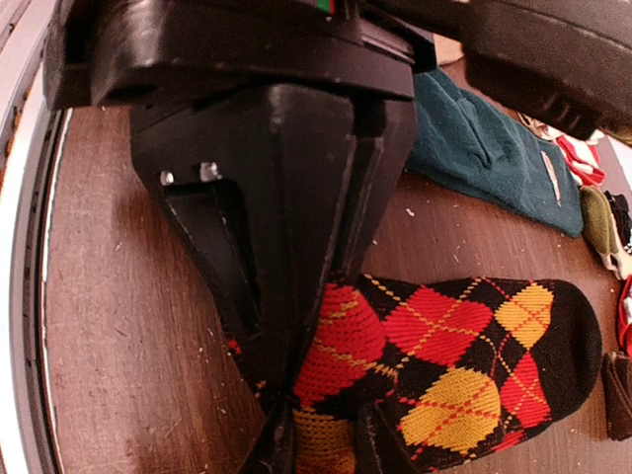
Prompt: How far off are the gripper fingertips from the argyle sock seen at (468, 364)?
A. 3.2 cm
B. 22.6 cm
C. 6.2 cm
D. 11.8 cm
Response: C. 6.2 cm

